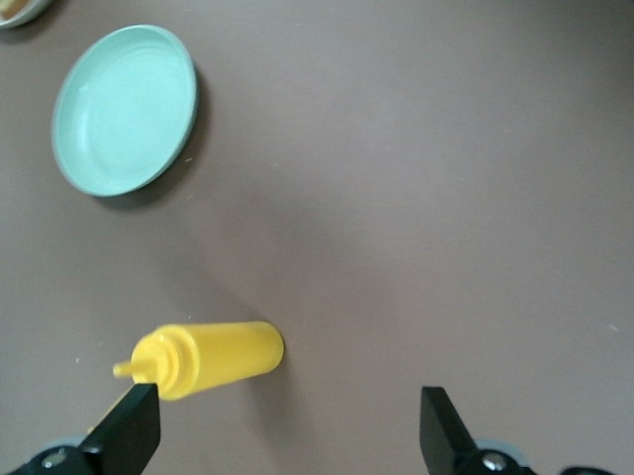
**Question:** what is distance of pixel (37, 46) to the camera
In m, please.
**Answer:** Approximately 0.606 m

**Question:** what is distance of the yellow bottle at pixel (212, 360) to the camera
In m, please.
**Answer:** Approximately 0.306 m

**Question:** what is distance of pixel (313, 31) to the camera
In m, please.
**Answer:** Approximately 0.450 m

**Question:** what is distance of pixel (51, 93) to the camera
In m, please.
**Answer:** Approximately 0.581 m

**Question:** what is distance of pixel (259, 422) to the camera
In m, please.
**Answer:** Approximately 0.409 m

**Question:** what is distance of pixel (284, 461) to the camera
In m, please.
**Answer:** Approximately 0.395 m

